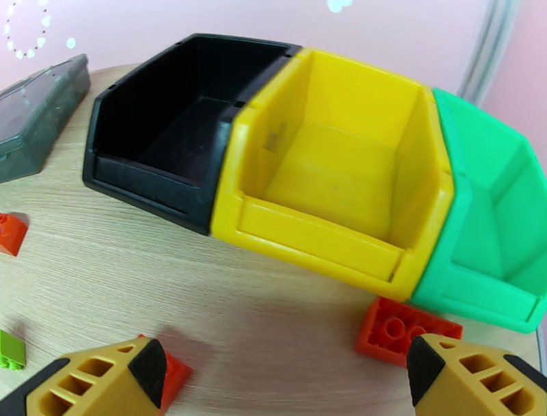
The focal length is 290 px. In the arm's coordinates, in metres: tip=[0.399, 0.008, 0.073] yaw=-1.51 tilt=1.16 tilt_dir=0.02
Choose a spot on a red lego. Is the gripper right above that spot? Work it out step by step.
Red lego: pixel (403, 331)
Where the gripper would land: (274, 379)
Offset right in the image ≈ 0.070 m
Offset up in the image ≈ 0.020 m
Image right, in the arm's axes = (cos(yaw), sin(yaw)) = (cos(-1.51), sin(-1.51)) = (0.061, -0.998)
Image up, in the arm's axes = (-sin(yaw), cos(yaw)) = (0.998, 0.061)
Move = offset right * image right + offset up * image up = 0.070 * (0.061, -0.998) + 0.020 * (0.998, 0.061) = (0.024, -0.069) m
New position = tip + move = (0.399, 0.008) + (0.024, -0.069) = (0.423, -0.061) m
Distance to move = sqrt(0.024^2 + (-0.069)^2) = 0.073 m
Lined up (within 0.02 m)? 0.073 >= 0.02, so no
